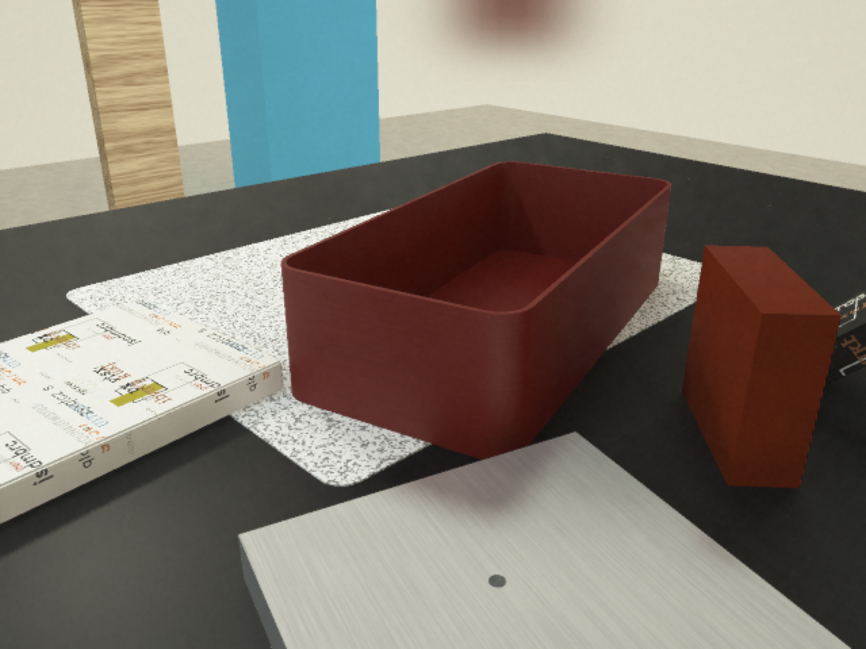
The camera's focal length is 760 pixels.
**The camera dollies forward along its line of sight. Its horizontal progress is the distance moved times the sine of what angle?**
66°

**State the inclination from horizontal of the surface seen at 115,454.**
90°

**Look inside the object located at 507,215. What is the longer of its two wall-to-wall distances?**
0.242 meters

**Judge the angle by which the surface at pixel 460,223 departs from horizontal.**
90°

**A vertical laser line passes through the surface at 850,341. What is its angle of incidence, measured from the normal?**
90°

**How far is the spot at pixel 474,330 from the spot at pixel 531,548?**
0.087 meters

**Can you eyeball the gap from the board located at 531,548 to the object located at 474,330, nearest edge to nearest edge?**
0.017 meters

